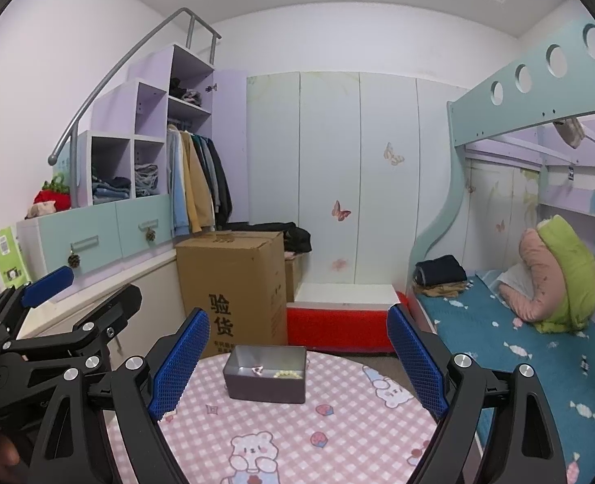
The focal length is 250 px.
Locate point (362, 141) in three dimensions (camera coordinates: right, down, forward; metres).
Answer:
(0.422, -0.655, 1.508)

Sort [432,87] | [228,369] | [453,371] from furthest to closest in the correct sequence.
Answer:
[432,87] → [228,369] → [453,371]

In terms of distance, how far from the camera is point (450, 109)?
1282 mm

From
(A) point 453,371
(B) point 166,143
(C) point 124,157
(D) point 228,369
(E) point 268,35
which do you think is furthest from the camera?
(E) point 268,35

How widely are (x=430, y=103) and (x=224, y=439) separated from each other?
1.926 meters

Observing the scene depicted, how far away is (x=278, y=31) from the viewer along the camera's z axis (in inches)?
54.93

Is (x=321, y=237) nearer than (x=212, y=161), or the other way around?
(x=212, y=161)

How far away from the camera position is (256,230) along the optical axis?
5.159 ft

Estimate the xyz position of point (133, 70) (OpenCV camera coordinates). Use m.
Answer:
(-1.017, -1.070, 1.036)

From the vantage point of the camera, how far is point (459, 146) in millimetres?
1284

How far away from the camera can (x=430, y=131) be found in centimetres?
139.5

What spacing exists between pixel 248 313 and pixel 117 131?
107.0 centimetres

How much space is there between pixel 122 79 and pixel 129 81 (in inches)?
17.38

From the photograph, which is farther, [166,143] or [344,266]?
[344,266]

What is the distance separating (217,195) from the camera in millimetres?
1487

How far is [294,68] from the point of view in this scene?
1463mm

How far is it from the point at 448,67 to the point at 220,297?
2.099 metres

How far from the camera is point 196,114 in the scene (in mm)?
1472

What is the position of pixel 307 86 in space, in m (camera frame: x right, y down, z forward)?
(0.073, -1.062, 1.478)

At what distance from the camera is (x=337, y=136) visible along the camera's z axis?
5.018ft

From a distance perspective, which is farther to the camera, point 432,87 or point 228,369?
point 432,87

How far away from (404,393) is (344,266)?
1.350m

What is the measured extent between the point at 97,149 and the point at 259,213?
1.142m
